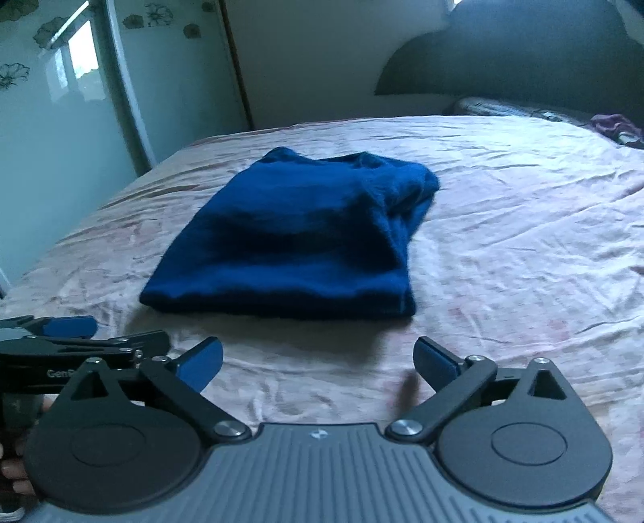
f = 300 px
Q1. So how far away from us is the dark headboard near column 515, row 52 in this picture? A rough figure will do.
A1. Approx. 93 cm.

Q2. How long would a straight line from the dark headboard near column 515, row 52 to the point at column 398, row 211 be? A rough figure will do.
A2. Approx. 150 cm.

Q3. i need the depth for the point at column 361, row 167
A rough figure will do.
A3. Approx. 31 cm.

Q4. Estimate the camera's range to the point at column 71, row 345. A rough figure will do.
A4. Approx. 12 cm.

